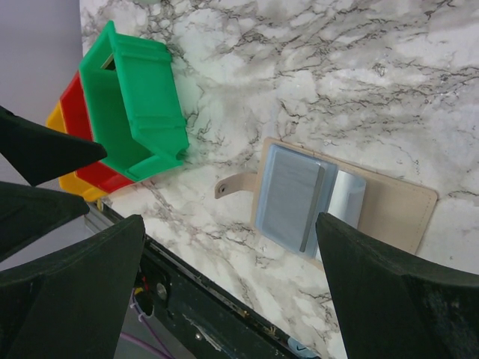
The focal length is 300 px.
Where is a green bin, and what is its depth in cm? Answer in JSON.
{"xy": [138, 123], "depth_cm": 33.5}
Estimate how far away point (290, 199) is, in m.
0.28
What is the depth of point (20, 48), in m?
0.57
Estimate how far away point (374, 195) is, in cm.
23.3
